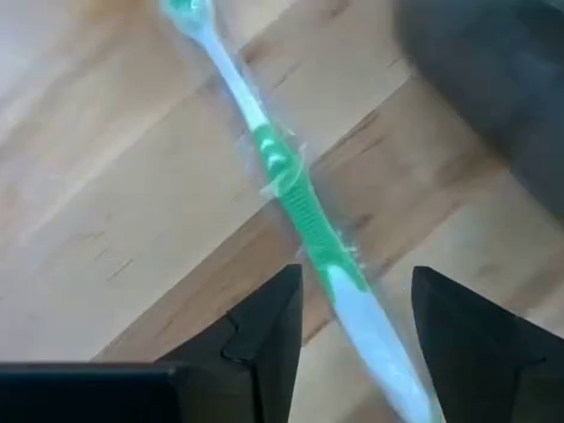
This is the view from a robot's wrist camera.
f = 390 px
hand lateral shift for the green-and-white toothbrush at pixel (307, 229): left by 14 mm
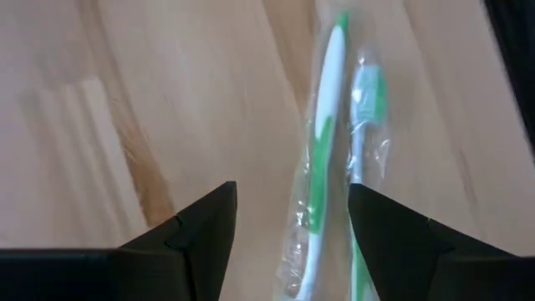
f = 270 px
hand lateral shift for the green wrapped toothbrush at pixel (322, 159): right by 19 mm
